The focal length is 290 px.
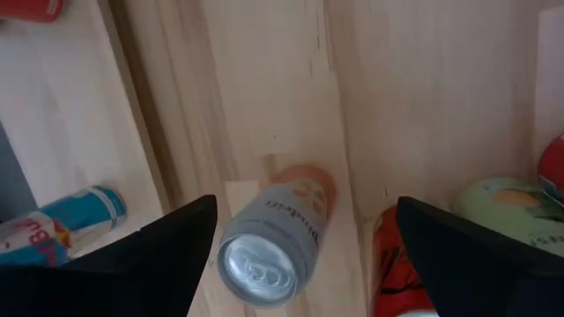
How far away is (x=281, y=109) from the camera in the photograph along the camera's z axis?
0.877 feet

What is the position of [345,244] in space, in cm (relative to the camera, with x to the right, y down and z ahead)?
(6.2, 8.4, 28.8)

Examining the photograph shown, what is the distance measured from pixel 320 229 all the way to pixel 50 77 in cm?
30.1

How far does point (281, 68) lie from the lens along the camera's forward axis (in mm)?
256

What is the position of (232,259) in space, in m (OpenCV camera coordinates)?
(-0.033, 0.062, 0.179)

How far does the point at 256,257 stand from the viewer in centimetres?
17.3

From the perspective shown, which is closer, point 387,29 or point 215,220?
point 215,220

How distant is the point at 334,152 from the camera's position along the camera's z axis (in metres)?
0.264

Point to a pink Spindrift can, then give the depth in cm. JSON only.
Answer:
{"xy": [274, 238], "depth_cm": 17.0}

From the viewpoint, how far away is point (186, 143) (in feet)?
1.021

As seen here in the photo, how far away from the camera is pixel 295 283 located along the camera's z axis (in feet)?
0.554

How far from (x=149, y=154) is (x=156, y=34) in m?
0.120

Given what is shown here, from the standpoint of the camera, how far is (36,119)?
0.305 m

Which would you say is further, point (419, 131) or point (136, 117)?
point (136, 117)

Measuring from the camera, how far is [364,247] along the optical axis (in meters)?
0.282

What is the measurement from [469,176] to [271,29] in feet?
0.684

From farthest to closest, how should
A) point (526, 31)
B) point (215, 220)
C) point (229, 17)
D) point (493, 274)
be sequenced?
point (229, 17), point (526, 31), point (215, 220), point (493, 274)

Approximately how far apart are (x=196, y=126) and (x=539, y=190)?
29.7 centimetres
